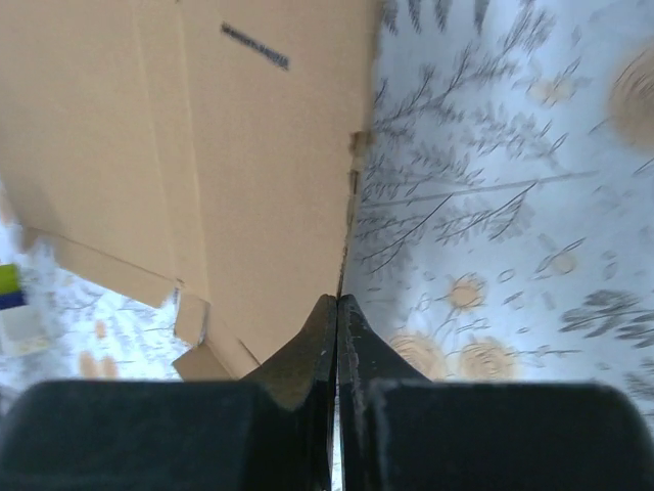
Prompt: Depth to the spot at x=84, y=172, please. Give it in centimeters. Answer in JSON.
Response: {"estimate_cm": 29.0}

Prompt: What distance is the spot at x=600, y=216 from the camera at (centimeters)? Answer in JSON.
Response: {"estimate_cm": 18.5}

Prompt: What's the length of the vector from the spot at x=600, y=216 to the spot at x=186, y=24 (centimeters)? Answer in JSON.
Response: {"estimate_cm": 19.3}

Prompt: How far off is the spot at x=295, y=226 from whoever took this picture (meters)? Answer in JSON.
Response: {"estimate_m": 0.186}

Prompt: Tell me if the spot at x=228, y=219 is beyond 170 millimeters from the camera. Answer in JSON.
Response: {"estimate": true}

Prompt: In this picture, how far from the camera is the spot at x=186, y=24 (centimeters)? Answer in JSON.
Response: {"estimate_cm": 18.6}

